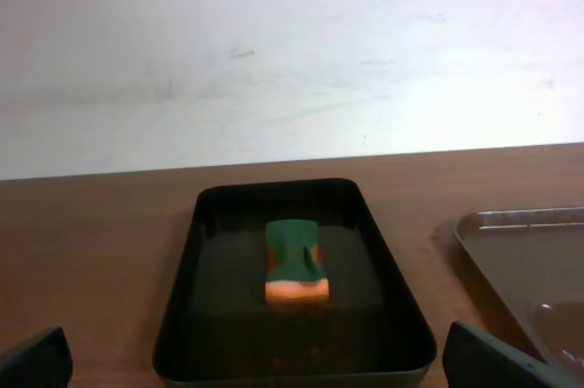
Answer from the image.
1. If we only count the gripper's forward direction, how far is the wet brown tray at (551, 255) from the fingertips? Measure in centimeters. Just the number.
24.3
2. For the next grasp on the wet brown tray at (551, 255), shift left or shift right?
right
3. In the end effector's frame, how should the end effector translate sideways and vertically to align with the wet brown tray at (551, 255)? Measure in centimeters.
28.6 to the right and 12.9 down
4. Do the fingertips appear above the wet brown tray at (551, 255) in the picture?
no
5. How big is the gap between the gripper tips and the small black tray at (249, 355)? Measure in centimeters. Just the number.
21.4
